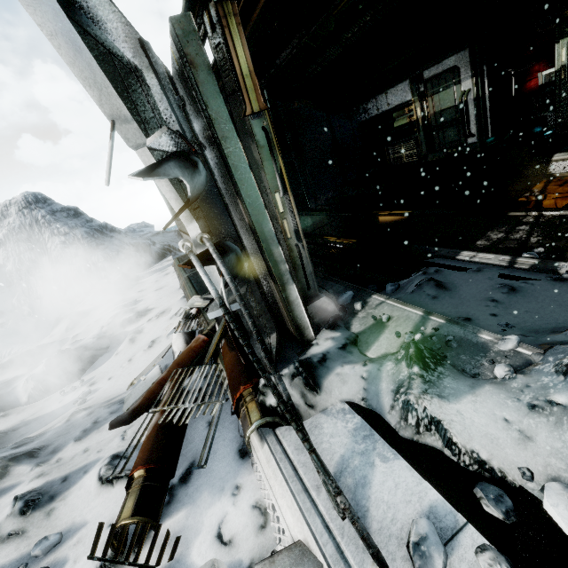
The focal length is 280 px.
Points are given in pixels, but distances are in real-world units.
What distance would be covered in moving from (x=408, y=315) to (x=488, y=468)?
1.45m

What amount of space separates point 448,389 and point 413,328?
0.80m

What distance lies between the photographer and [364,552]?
1.28 metres

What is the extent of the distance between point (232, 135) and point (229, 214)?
87cm

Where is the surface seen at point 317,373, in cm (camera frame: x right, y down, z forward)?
(26, 70, 223)

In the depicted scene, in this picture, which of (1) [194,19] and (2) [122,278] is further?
(2) [122,278]

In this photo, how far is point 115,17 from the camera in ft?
5.30

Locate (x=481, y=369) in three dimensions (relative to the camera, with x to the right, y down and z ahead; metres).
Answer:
(1.31, 0.57, 1.89)

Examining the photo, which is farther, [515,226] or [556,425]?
[515,226]

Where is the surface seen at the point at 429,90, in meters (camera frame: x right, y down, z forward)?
(4.50, -5.99, 8.81)

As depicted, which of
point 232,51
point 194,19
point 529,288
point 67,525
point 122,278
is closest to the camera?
point 232,51

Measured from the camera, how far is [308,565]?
1325mm

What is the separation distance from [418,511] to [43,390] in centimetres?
575

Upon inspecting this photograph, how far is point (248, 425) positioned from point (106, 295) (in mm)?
9377

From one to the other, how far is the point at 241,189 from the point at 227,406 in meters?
2.01

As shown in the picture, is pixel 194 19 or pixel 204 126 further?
pixel 204 126

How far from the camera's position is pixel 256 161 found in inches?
87.5

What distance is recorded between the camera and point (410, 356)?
6.13 ft

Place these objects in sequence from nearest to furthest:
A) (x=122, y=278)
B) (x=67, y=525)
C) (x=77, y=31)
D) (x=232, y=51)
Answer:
(x=77, y=31), (x=232, y=51), (x=67, y=525), (x=122, y=278)

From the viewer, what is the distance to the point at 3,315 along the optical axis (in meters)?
10.5

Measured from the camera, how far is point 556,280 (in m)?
2.98

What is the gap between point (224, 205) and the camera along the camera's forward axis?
274 cm

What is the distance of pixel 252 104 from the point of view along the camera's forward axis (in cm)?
197
